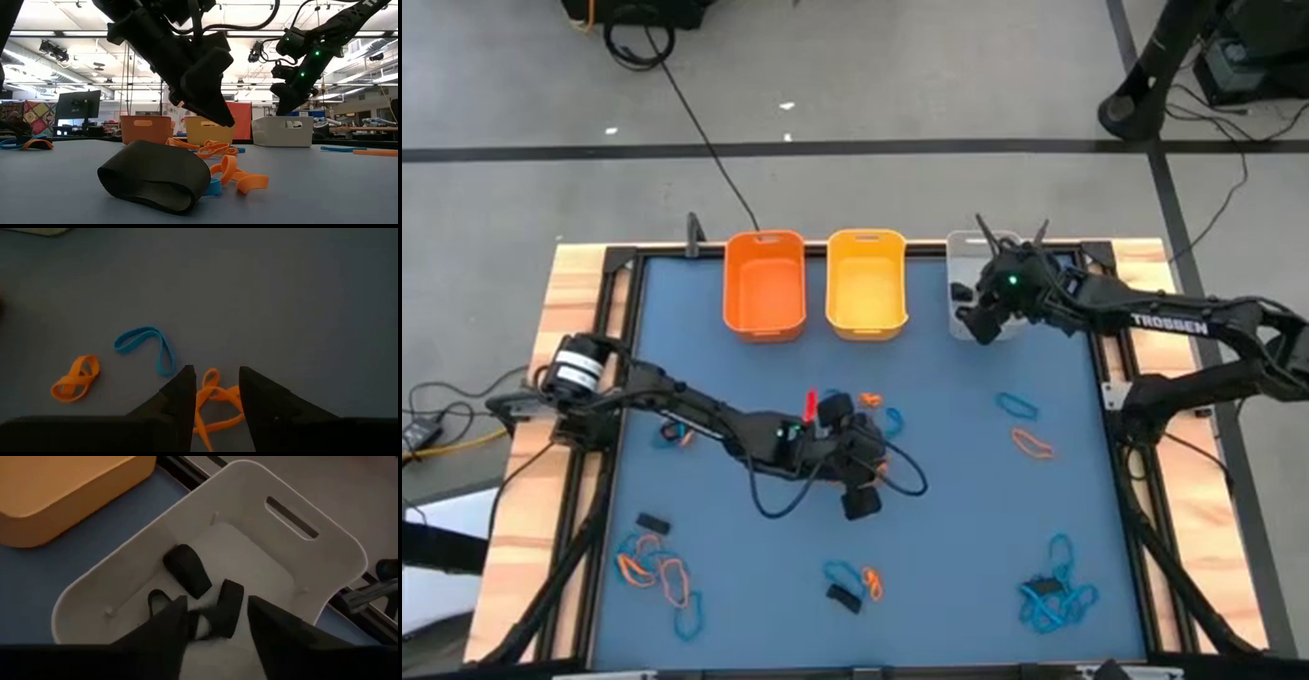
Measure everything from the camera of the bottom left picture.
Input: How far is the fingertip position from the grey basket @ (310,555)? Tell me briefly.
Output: 0.136 m, roughly.
